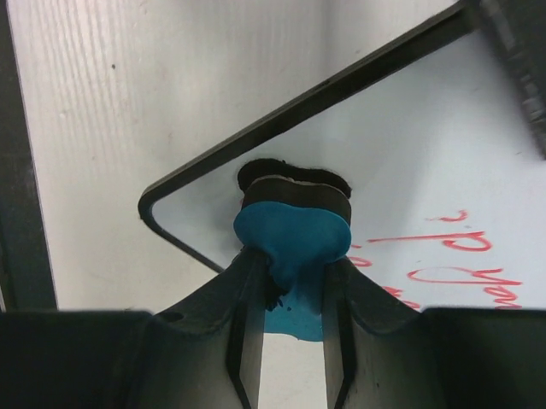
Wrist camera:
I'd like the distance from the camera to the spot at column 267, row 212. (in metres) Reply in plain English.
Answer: The spot at column 267, row 212 is at a depth of 0.116 metres.
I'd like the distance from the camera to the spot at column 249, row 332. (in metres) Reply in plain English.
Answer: The spot at column 249, row 332 is at a depth of 0.091 metres.
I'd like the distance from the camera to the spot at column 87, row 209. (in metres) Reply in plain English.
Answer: The spot at column 87, row 209 is at a depth of 0.208 metres.
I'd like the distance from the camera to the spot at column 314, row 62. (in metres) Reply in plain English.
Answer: The spot at column 314, row 62 is at a depth of 0.207 metres.
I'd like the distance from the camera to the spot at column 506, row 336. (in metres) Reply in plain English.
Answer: The spot at column 506, row 336 is at a depth of 0.030 metres.
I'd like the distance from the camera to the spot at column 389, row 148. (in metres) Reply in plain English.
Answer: The spot at column 389, row 148 is at a depth of 0.108 metres.
